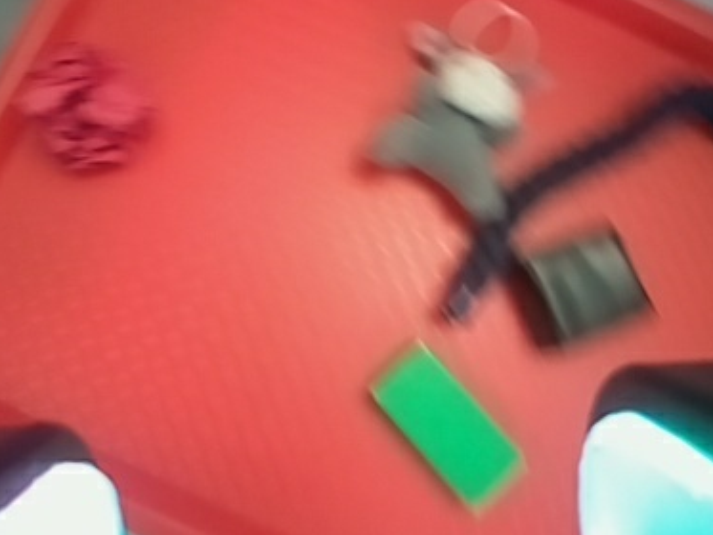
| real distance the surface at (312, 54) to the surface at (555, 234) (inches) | 5 |
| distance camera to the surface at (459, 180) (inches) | 10 |
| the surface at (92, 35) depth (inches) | 10 |
